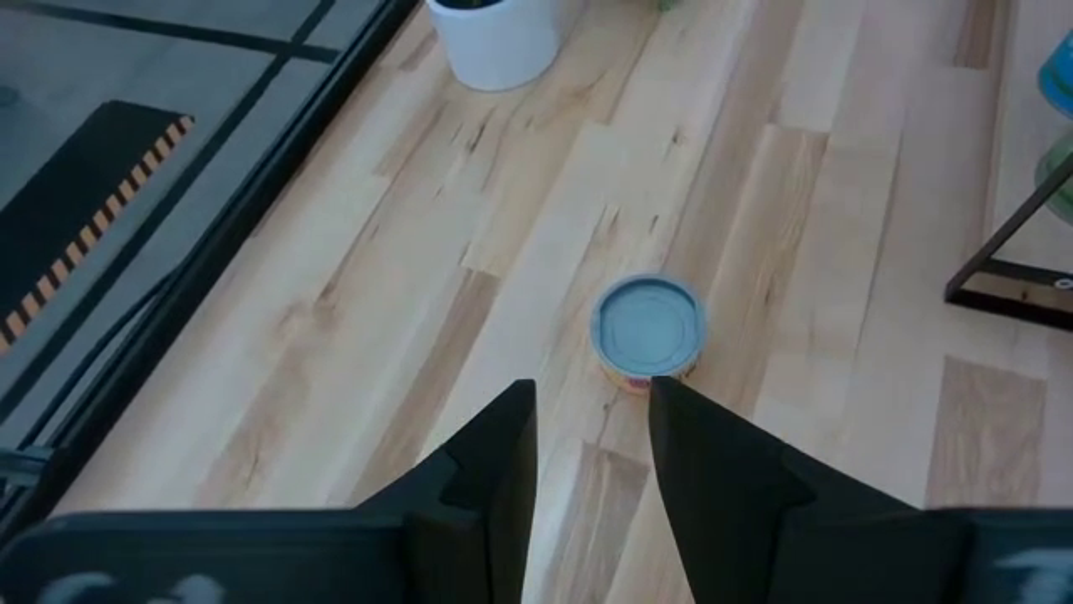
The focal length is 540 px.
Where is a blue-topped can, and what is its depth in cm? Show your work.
Location: (646, 326)
Edges: (592, 351), (702, 306)
Apparent size = √((702 - 592)² + (351 - 306)²) = 119 px
Actual size ≈ 6.8 cm
Depth = focal length × actual size / apparent size = 540 × 6.8 / 119 = 30.9 cm
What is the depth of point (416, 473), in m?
0.067
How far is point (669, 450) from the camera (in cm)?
9.2
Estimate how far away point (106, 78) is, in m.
2.193
